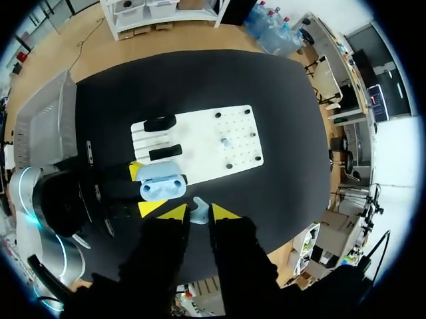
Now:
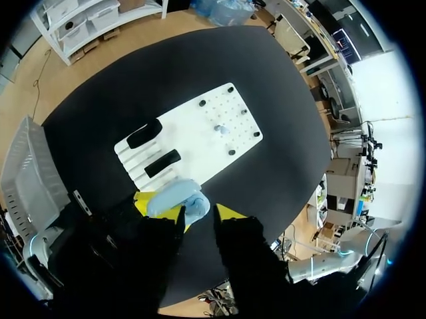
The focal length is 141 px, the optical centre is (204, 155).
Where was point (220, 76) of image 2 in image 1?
[243, 97]
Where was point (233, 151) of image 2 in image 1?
[231, 166]
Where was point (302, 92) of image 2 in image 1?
[316, 135]
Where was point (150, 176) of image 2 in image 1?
[151, 159]
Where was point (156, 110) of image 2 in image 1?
[177, 108]
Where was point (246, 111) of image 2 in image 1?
[255, 135]
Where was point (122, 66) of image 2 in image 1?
[162, 61]
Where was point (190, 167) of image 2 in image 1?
[187, 165]
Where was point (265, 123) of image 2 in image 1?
[269, 152]
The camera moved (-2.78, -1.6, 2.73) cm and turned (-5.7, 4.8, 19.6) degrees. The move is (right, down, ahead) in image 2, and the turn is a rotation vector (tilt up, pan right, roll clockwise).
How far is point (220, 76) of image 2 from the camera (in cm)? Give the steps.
Match in image 1: (243, 97)
Lens distortion: too large to triangulate
Depth by eye ~ 29.8 cm
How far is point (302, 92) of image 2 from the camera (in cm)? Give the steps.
Match in image 1: (316, 135)
Lens distortion: too large to triangulate
Depth by eye ~ 39.8 cm
